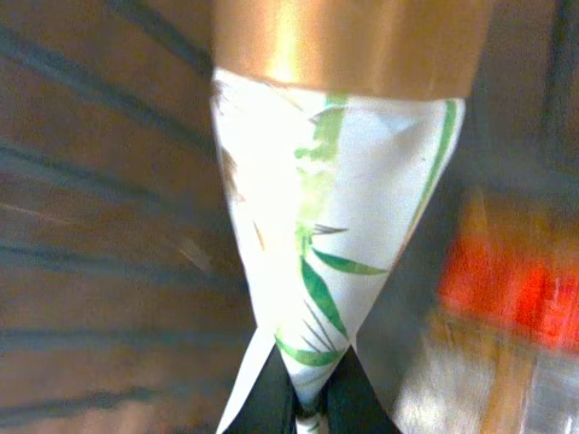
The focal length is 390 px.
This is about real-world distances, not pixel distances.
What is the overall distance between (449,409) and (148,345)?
174mm

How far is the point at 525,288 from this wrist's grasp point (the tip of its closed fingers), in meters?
0.147

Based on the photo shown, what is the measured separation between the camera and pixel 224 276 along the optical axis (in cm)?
27.0

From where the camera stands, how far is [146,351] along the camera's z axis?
0.241 metres

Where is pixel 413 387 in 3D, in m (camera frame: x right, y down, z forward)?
(0.067, 0.092, 0.206)

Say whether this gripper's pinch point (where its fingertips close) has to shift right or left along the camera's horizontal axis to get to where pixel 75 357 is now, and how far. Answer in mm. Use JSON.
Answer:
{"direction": "left", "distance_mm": 118}

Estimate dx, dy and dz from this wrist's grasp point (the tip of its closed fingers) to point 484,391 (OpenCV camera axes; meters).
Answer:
(0.092, 0.053, 0.093)

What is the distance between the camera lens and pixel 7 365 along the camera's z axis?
0.190 metres

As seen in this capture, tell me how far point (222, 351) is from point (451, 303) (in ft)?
0.534

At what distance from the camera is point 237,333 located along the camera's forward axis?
28.7cm

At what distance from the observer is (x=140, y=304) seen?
0.233 meters

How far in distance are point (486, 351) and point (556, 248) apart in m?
0.066

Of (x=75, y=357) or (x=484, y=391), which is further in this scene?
(x=75, y=357)

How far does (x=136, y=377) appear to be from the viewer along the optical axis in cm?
24.0

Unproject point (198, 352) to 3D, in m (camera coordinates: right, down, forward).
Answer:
(-0.061, 0.092, 0.268)

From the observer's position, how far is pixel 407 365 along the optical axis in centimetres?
21.0

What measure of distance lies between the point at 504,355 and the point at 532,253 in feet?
0.175

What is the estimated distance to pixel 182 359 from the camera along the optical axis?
0.260m

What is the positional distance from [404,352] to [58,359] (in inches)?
7.14

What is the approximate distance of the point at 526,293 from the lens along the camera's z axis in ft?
0.617

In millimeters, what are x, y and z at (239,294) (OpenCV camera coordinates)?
(-35, 55, 282)

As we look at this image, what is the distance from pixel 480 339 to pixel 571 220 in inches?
3.15
